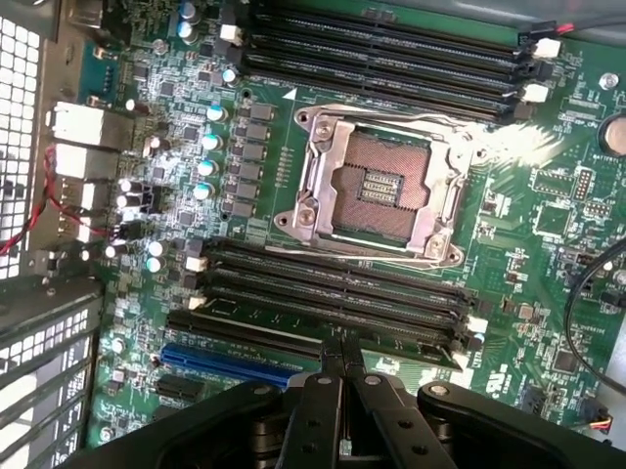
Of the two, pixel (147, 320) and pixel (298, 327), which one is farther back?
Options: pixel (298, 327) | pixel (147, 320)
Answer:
pixel (147, 320)
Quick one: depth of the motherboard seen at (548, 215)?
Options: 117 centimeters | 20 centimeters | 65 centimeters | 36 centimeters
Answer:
20 centimeters
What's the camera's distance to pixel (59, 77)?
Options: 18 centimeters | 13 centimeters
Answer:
18 centimeters
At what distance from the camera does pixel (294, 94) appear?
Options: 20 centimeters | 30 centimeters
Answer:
20 centimeters
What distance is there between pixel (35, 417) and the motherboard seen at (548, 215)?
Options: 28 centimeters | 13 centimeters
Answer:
28 centimeters
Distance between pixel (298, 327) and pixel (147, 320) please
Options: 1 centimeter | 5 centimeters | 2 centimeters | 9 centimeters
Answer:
9 centimeters
